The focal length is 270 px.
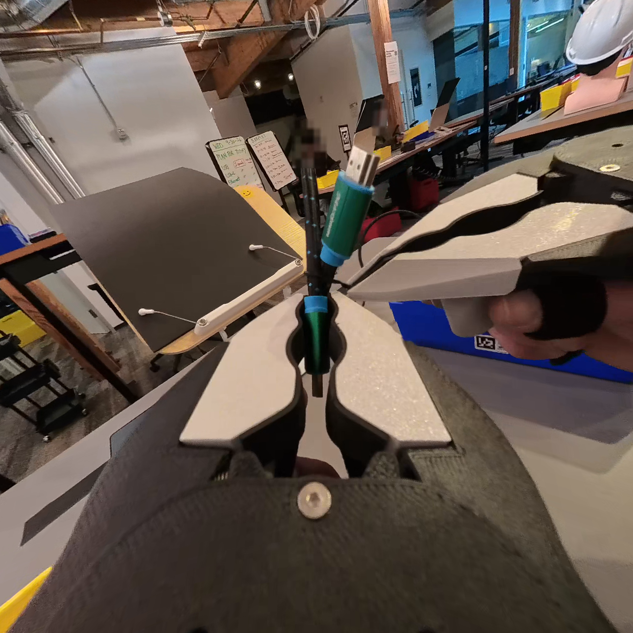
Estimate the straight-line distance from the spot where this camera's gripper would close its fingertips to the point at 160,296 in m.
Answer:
0.354

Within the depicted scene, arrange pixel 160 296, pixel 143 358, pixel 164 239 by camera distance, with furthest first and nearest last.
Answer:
pixel 143 358 > pixel 164 239 > pixel 160 296

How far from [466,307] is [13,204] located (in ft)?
13.765

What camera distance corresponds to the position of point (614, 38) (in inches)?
40.82

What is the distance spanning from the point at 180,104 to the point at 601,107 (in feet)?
15.589

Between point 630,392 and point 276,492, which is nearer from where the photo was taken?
point 276,492

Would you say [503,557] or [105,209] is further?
[105,209]

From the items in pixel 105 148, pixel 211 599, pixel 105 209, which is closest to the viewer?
pixel 211 599

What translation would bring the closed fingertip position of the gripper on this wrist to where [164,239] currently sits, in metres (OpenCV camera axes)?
(-0.264, -0.123, 0.317)

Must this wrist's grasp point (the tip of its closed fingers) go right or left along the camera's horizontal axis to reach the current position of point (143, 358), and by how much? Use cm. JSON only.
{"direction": "left", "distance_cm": 160.7}

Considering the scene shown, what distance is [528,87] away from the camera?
4282mm

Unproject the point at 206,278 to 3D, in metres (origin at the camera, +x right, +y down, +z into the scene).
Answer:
(-0.179, -0.063, 0.433)

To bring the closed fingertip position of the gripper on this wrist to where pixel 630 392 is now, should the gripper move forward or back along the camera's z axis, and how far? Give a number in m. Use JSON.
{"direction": "forward", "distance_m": 0.146}

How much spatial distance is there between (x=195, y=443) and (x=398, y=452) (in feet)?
0.155

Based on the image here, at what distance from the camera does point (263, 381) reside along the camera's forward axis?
0.078 metres

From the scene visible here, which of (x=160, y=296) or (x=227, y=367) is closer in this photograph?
(x=227, y=367)

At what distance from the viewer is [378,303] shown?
60.5 centimetres

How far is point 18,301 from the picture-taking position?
193.7 cm

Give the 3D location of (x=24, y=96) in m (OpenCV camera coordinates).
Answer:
(-3.260, -2.454, 2.966)

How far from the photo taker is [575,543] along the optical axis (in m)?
0.214

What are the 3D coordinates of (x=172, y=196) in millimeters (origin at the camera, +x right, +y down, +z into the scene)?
(-287, -240, 531)

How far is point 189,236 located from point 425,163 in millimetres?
3971

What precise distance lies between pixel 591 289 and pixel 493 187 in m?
0.063

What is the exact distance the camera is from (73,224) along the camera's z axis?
457 millimetres

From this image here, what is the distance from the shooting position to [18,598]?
0.220 m

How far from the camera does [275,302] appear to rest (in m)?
2.582

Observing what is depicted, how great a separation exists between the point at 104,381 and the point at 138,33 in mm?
4257
